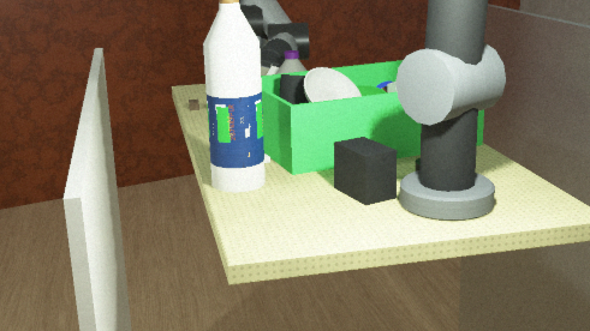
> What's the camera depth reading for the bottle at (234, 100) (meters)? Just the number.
1.14
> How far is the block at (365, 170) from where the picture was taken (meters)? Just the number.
1.10
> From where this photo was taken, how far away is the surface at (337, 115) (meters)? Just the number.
1.26
